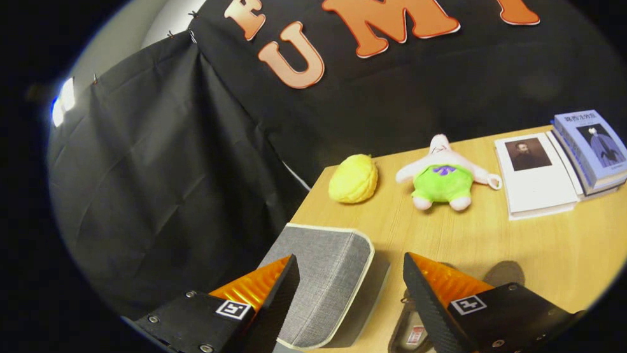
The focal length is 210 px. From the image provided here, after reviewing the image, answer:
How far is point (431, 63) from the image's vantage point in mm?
481

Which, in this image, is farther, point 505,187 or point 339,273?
point 505,187

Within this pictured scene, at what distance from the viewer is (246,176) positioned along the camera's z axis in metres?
1.090

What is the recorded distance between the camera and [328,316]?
241 millimetres

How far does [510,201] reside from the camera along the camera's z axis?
11.07 inches

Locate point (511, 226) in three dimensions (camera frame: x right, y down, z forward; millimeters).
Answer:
(391, 125, 268)

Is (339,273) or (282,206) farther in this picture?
(282,206)

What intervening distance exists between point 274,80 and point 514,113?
0.993 m

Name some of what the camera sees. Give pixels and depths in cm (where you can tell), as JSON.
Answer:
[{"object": "blue book", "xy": [592, 146]}, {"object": "dark shoe", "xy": [410, 331]}, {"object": "pink plush toy", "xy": [446, 176], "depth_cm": 38.1}, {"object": "wooden table", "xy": [542, 252]}, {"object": "white book", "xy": [536, 176]}, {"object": "box", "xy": [324, 283], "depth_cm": 27.2}]

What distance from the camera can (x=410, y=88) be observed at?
58.6 centimetres

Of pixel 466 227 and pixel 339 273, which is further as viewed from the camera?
pixel 466 227

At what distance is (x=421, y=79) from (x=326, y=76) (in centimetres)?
36.0

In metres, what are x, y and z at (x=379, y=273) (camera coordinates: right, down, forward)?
(0.128, 0.234, 0.375)

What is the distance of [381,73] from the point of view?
0.604 m

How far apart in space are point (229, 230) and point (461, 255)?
38.28 inches

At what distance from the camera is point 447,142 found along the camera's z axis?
1.703ft

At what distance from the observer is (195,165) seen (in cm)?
92.3

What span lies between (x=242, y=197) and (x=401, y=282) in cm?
89.6
